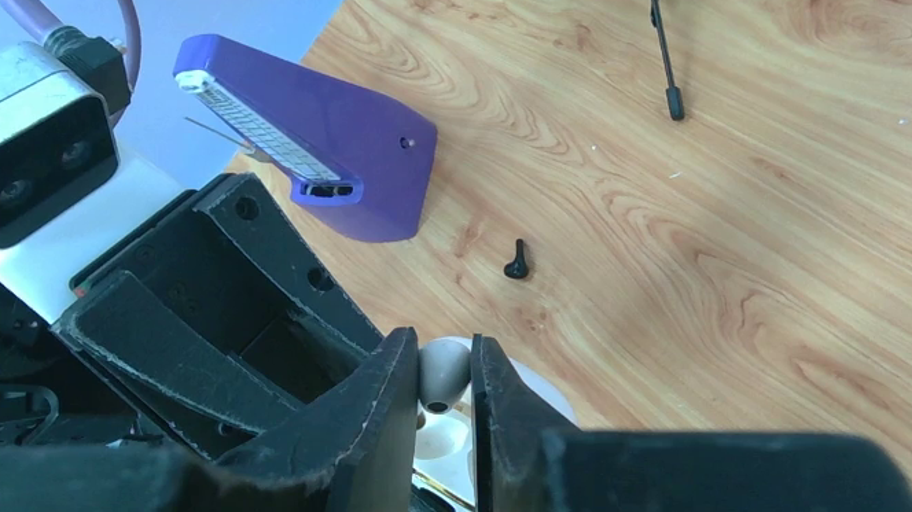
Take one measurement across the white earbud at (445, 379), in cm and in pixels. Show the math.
Actual size ≈ 1.8 cm
Edges: (445, 338), (445, 412)
Size in the image = 412 − 338 = 74 px
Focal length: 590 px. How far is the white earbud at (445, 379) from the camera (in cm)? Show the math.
Depth = focal length × actual size ÷ size in the image = 590 × 1.8 ÷ 74 = 14.4 cm
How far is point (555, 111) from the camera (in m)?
0.453
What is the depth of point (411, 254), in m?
0.488
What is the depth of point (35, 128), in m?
0.143
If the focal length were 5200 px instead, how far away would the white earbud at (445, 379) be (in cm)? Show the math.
Depth = focal length × actual size ÷ size in the image = 5200 × 1.8 ÷ 74 = 126.5 cm
